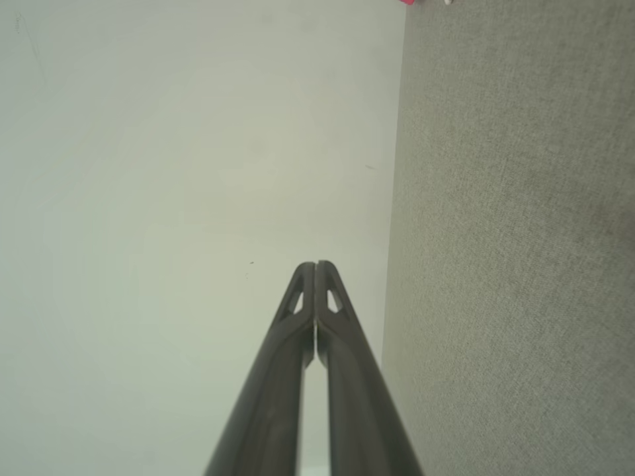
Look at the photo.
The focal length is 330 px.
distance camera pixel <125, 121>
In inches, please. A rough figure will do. 16 in or so.
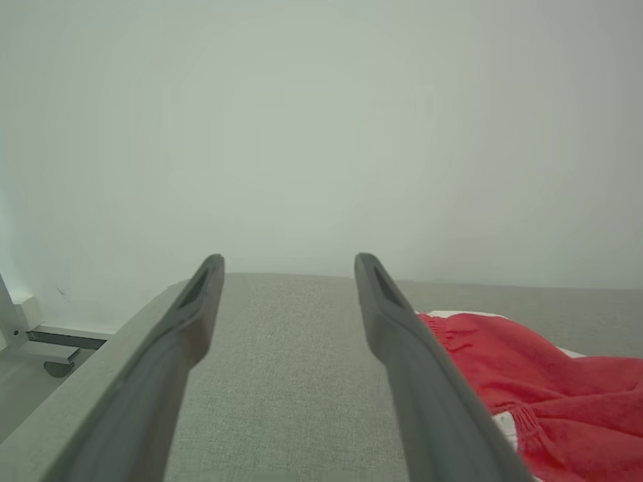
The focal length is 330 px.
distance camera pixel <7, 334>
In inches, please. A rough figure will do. 31 in or so.
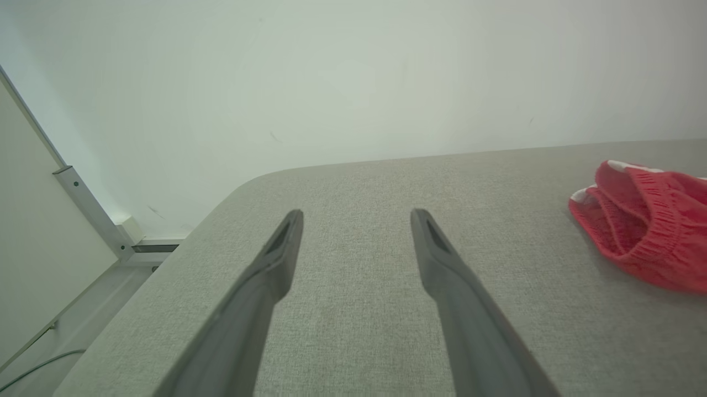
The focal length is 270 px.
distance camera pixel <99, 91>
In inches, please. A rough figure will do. 27 in or so.
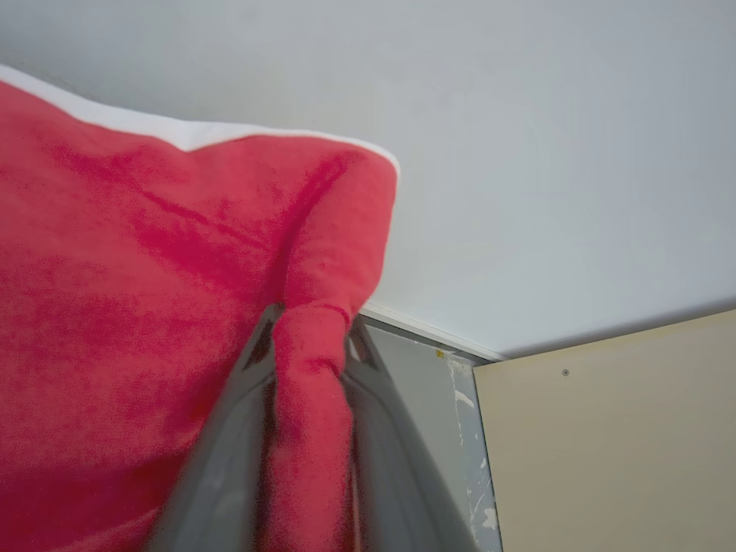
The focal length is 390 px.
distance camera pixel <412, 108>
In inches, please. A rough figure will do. 13 in or so.
